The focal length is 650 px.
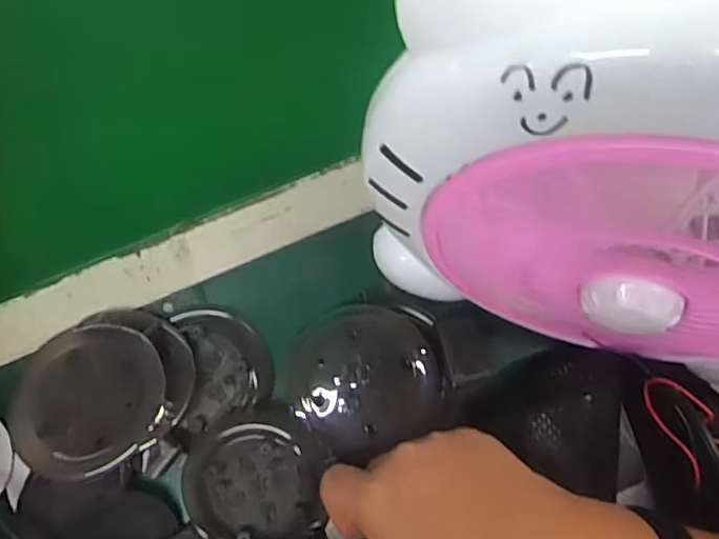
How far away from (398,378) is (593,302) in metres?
0.146

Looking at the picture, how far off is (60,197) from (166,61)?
0.441ft

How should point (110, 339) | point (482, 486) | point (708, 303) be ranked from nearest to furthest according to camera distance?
1. point (708, 303)
2. point (482, 486)
3. point (110, 339)

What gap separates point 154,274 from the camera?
0.428 meters

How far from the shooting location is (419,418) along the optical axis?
0.385m

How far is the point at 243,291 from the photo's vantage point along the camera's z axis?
1.385 feet

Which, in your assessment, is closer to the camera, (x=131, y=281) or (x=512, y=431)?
(x=512, y=431)

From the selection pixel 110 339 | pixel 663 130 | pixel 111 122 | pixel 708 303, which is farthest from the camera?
pixel 111 122

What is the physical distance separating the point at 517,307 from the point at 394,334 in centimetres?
8.2

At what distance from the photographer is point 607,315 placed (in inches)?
10.77

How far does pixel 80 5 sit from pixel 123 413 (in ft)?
1.068

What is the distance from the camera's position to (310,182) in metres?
0.433

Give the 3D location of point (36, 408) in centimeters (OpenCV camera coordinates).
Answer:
(-18.5, 8.0, 37.2)

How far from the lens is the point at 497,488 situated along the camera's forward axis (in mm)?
326

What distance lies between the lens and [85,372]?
0.374 metres

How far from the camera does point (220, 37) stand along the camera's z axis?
51.7cm

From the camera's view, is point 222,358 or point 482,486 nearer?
point 482,486

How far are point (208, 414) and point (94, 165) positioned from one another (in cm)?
22.3

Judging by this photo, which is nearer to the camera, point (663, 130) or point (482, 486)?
point (663, 130)

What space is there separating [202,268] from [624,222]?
27.0cm

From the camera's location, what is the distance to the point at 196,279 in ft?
1.406

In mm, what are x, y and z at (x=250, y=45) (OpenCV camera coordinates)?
(-87, -179, 518)

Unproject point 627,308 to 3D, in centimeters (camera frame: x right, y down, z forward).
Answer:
(10.9, 1.6, 26.5)
